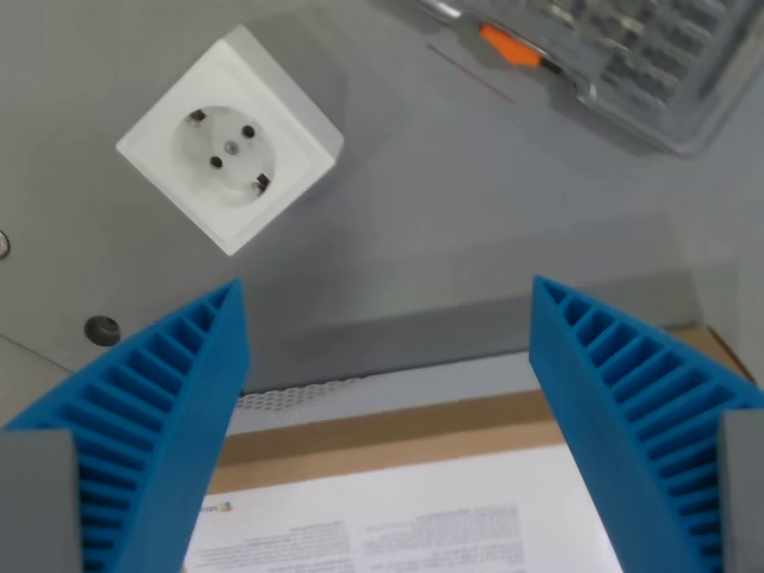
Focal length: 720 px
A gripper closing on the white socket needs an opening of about 0.07 m.
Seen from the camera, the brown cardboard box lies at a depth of 0.32 m.
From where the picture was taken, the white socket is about 0.29 m away.
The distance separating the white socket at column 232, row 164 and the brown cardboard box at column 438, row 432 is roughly 0.14 m.
